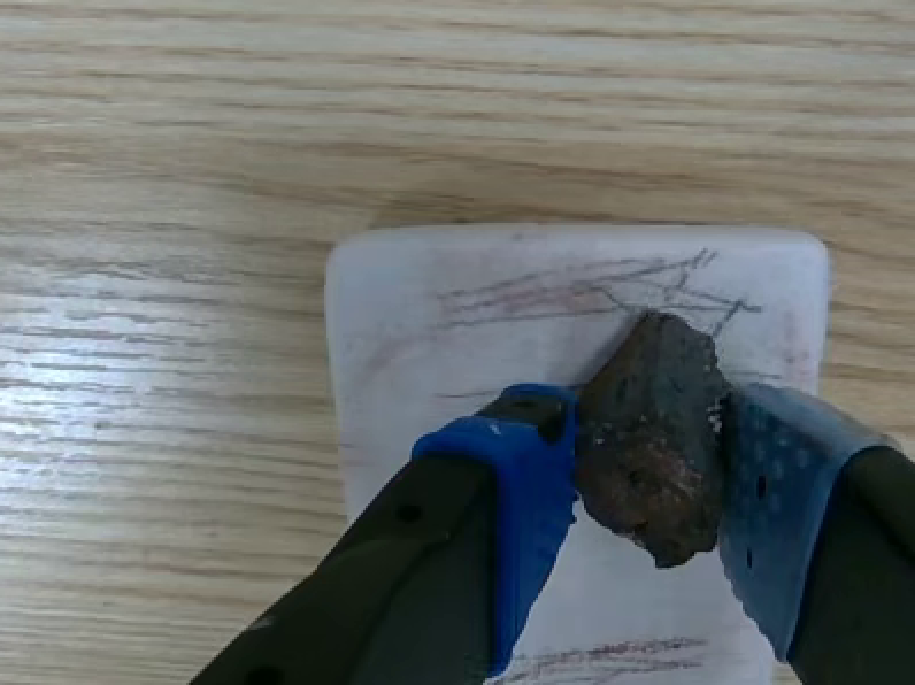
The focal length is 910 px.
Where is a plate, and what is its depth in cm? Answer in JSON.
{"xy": [405, 329], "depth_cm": 11.2}
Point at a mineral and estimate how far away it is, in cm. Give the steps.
Position in the image: (651, 437)
Edge pixels: (577, 433), (721, 443)
Span in pixels = sqrt((721 - 577)^2 + (443 - 433)^2) = 144 px
Physical span: about 2.0 cm
Depth = focal length * physical span / span in pixels = 910 * 2.0 / 144 = 12.6 cm
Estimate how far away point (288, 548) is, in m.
0.146
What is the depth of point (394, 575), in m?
0.088
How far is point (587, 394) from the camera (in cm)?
12.2
